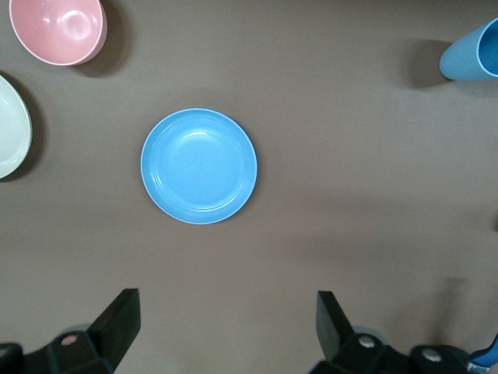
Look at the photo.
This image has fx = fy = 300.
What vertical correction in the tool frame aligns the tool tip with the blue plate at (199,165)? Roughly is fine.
2 inches up
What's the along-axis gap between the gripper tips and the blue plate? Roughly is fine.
15 inches
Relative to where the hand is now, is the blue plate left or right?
left
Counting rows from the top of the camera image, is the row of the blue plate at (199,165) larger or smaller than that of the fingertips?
smaller
